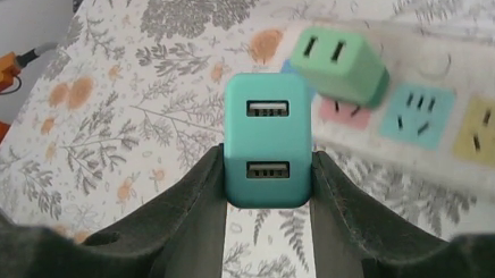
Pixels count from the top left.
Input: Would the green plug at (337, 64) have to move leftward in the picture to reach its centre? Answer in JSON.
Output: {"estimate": "yes"}
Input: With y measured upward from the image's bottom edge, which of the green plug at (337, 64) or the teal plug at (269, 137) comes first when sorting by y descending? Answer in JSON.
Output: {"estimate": "the green plug"}
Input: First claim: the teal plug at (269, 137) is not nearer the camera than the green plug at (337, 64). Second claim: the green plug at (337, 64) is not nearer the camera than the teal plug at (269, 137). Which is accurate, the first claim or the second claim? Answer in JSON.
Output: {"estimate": "the second claim"}
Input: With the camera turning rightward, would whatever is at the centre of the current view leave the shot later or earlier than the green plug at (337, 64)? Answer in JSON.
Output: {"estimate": "earlier"}
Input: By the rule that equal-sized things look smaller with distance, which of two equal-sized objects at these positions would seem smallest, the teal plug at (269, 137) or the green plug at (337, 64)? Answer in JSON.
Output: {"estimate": "the green plug"}
